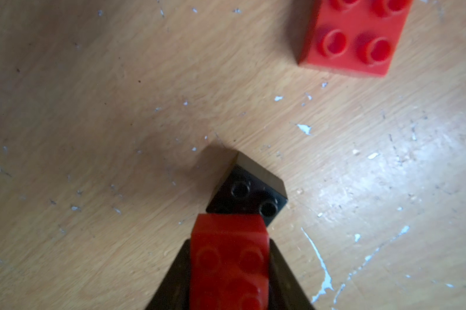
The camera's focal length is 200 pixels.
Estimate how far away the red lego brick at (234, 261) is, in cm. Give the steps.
True size ≈ 3.1 cm
Opposite edges: (190, 261), (268, 262)
Size in pixels = √((268 − 190)² + (262 − 261)²) = 78 px
Depth = focal length × true size ÷ size in pixels = 200 × 3.1 ÷ 78 = 7.9 cm
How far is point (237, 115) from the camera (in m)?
0.111
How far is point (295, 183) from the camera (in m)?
0.116
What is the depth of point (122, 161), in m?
0.127
